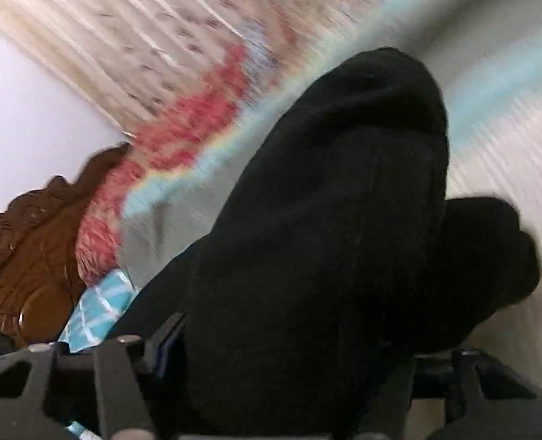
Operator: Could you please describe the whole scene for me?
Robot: A gripper is holding up a bunched piece of black fabric in front of the camera. Behind it, tilted in the view, is a bed with pale bedding, a red patterned area and a carved dark wooden headboard. A pale wall shows in the upper left corner.
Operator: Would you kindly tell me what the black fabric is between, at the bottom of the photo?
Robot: The black fabric is between the dark jaws of the gripper.
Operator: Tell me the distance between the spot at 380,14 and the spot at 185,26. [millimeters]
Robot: 989
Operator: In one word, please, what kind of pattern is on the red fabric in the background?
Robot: Floral
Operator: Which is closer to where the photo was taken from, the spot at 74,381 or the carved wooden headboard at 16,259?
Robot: spot at 74,381
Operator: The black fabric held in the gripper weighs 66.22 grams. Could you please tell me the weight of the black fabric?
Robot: 66.22 grams
